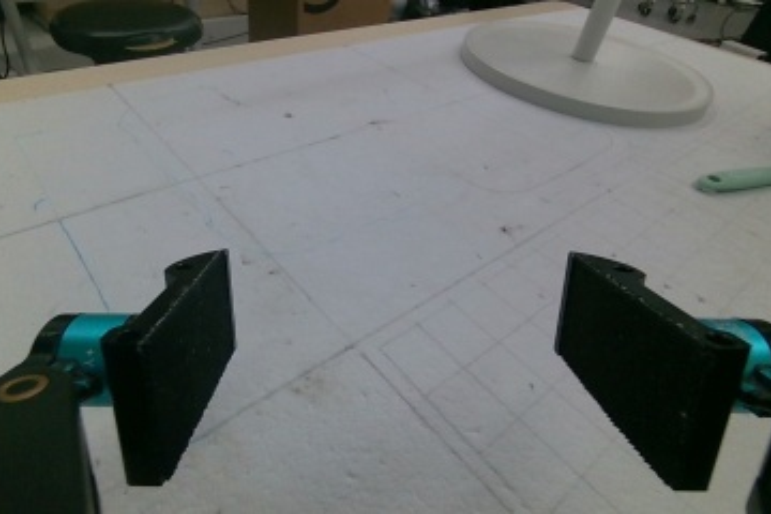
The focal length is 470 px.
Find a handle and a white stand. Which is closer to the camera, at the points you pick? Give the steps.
Handle: at (727, 180), depth ≈ 28.1 cm
White stand: at (620, 84), depth ≈ 37.1 cm
Comparison: 28.1 < 37.1
Closer: handle
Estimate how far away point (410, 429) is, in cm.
14.7
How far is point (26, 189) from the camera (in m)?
0.217
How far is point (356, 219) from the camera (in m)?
0.225
